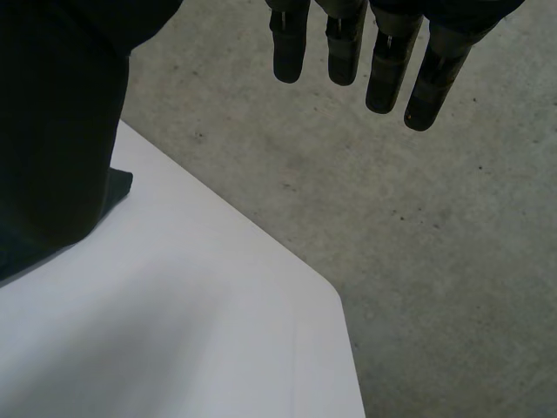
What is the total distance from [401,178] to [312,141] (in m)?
0.197

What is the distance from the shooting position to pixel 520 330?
30.45 inches

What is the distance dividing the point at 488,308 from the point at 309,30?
0.707 m

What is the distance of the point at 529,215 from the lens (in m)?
0.698

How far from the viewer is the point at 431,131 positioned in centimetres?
66.3

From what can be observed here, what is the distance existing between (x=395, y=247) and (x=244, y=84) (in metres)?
0.461

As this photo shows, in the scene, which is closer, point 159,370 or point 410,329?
point 159,370

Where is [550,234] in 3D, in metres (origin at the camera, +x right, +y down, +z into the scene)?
(0.573, 0.059, 0.707)

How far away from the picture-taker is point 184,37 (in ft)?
2.105

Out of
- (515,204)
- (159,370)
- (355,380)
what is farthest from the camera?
(515,204)

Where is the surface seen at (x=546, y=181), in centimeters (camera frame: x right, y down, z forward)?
(54.1, -4.9, 67.6)

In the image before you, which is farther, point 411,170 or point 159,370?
point 411,170

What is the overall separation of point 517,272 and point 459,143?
0.320 metres

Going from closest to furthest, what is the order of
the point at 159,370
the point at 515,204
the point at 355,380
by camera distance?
the point at 159,370 → the point at 355,380 → the point at 515,204

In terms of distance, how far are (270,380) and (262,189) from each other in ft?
1.349

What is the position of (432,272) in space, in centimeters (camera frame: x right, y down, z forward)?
(34.3, 14.5, 74.8)

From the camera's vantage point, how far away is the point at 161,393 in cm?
27.9

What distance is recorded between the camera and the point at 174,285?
1.290 ft

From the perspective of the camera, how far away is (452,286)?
75.4 centimetres

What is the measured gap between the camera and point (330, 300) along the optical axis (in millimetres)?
686

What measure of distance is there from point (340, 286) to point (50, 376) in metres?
0.621

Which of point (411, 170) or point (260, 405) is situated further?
point (411, 170)

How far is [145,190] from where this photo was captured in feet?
1.736
